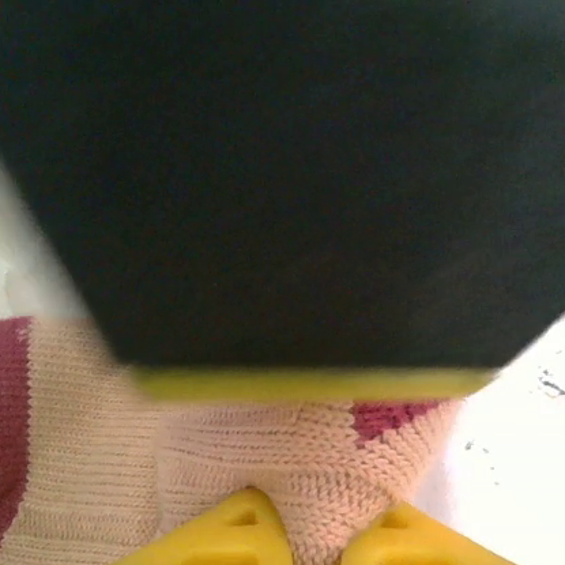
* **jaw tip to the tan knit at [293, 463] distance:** 2.2 centimeters.
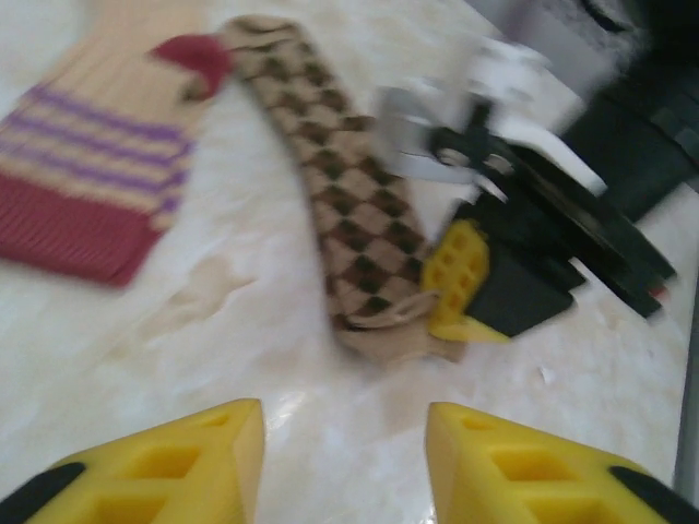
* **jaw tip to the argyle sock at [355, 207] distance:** 19.4 centimeters.
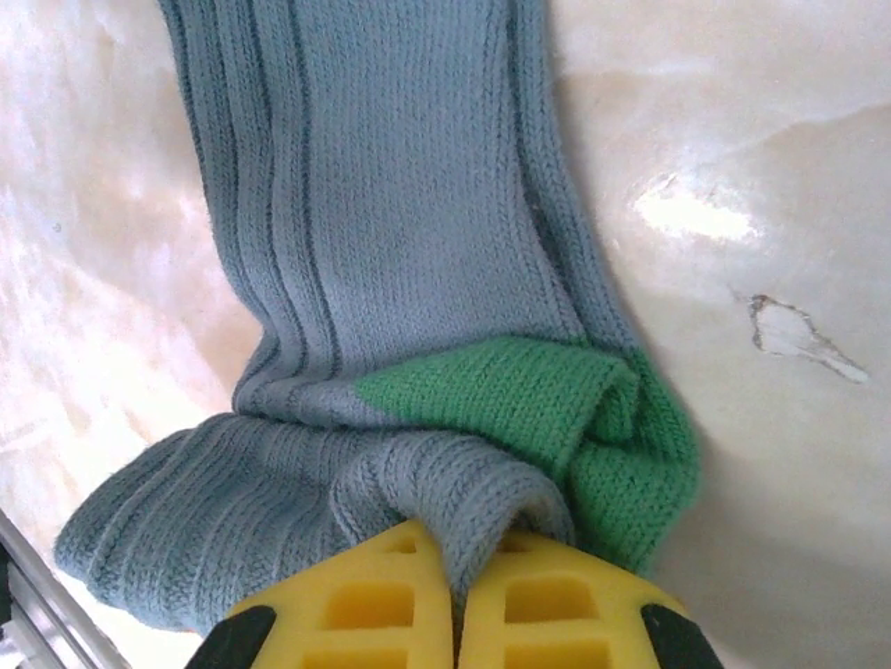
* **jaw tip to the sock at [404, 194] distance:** 6.1 centimeters.
